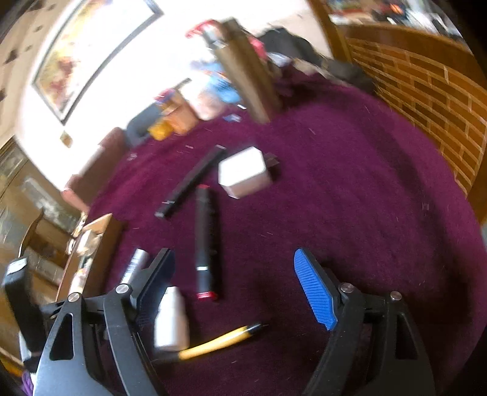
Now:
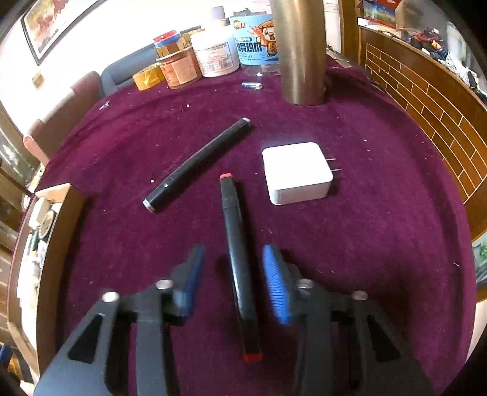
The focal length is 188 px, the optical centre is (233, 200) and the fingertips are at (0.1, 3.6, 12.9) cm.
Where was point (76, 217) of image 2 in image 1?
[115, 240]
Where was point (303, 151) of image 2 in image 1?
[246, 155]
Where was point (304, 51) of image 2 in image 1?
[249, 80]
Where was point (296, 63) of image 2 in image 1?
[249, 91]
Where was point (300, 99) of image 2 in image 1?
[264, 117]
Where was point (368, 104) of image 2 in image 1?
[321, 100]
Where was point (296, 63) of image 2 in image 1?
[248, 91]
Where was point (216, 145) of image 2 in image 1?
[201, 169]
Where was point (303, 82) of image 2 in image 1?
[260, 103]
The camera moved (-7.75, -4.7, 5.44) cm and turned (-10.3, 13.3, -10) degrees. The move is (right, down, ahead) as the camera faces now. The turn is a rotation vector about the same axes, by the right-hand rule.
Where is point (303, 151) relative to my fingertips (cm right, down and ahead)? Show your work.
Match in image 1: (246, 155)
Lens distortion: small
Without the rotation = (246, 155) rotated by (10.3, -13.3, 10) degrees = (213, 116)
Parallax in x = 213 - 303 = -90 px
Pixels from centre = 213 - 233 = -20 px
Depth = (focal length * move right - pixels from centre * move ahead) / parallax = (188 * (-7.75) - (-20) * 5.44) / (-90) = (-1457 - (-108.8)) / (-90) = -1348.2 / (-90) = 15.0 cm
Right of the camera: about 6.0 cm
Down from the camera: about -4.2 cm
Offset = (right, down, depth) - fingertips = (6.0, -4.2, 15.0) - (0.1, 3.6, 12.9) = (5.9, -7.8, 2.1) cm
If I closed now, would that point be between the fingertips? no
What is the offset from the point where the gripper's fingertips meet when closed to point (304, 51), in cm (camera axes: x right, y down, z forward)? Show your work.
Match in image 1: (249, 80)
Lens distortion: too large to triangulate
Depth by eye: about 15.8 cm
Right of the camera: about 8.4 cm
Down from the camera: about -17.6 cm
Offset = (right, down, depth) - fingertips = (8.4, -17.6, 15.8) - (0.1, 3.6, 12.9) = (8.3, -21.2, 2.9) cm
If I closed now, would that point be between the fingertips? no
